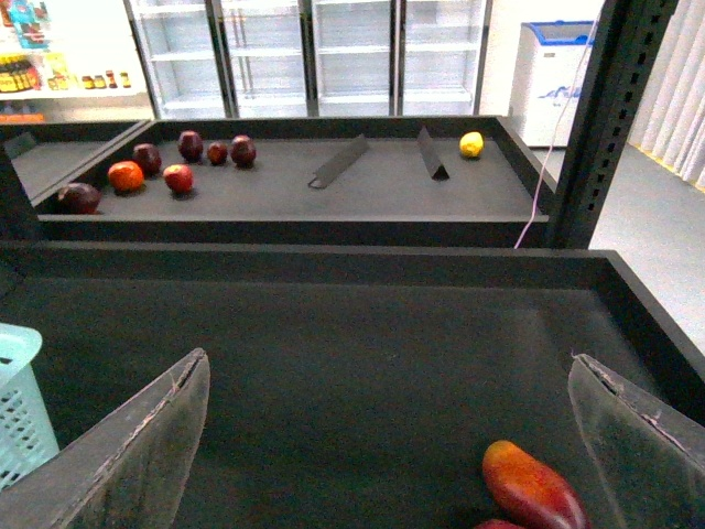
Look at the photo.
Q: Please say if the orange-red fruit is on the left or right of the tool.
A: That's right.
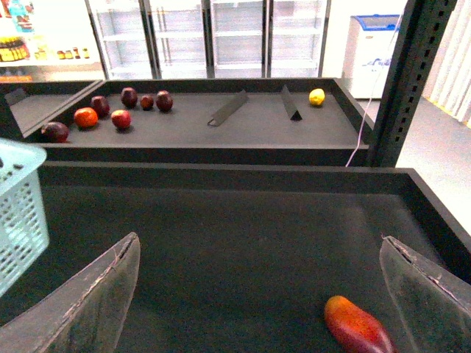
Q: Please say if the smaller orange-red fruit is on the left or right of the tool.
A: That's right.
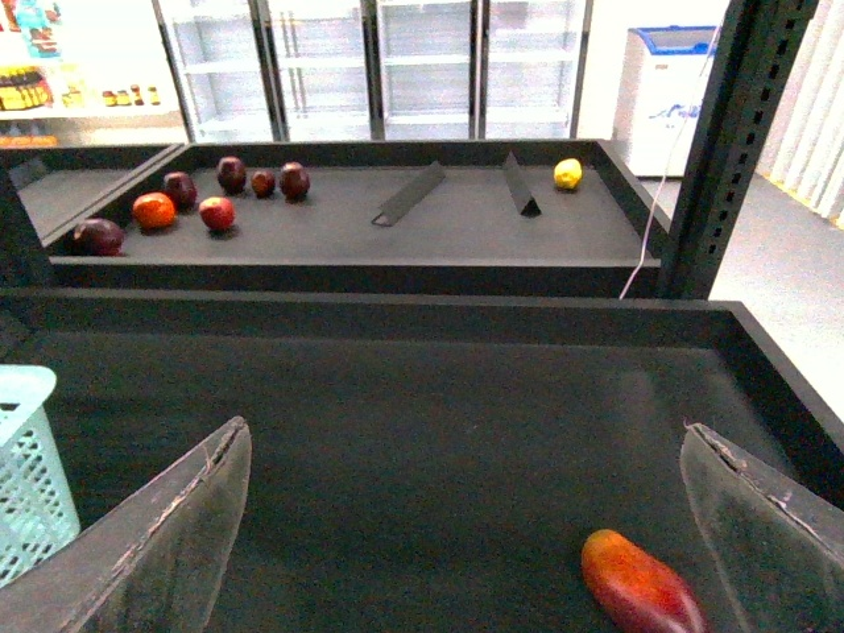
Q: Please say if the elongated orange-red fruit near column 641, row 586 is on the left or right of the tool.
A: That's right.
